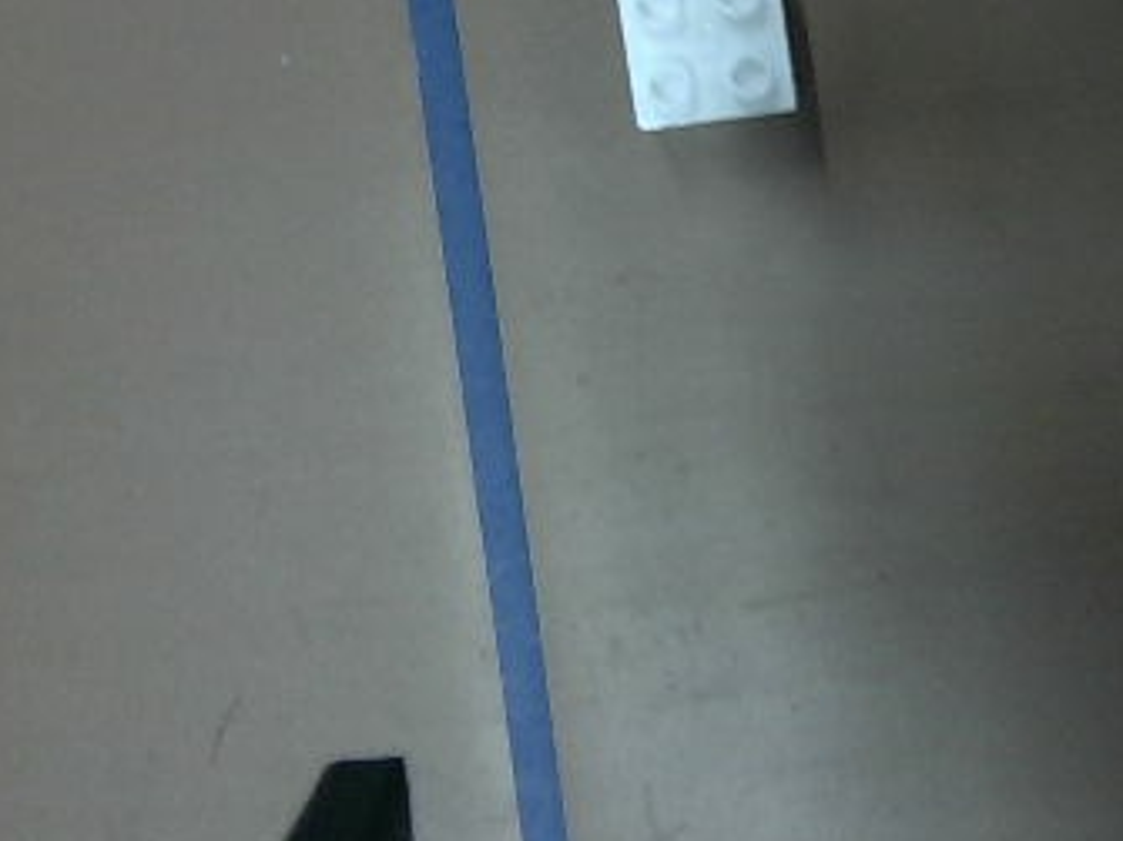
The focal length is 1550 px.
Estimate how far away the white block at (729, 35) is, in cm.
31.0
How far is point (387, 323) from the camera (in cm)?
34.3
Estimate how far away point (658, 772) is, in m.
0.349
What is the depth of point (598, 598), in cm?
34.6
